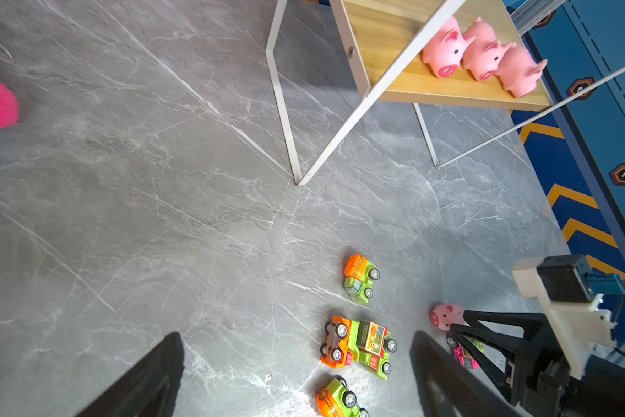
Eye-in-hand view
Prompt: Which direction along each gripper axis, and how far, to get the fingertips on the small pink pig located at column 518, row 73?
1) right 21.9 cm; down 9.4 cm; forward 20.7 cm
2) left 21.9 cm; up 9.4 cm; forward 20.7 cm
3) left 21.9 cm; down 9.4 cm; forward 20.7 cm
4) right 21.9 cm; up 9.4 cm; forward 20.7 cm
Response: 4

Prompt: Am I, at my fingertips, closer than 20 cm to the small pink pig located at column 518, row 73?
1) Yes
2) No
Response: 2

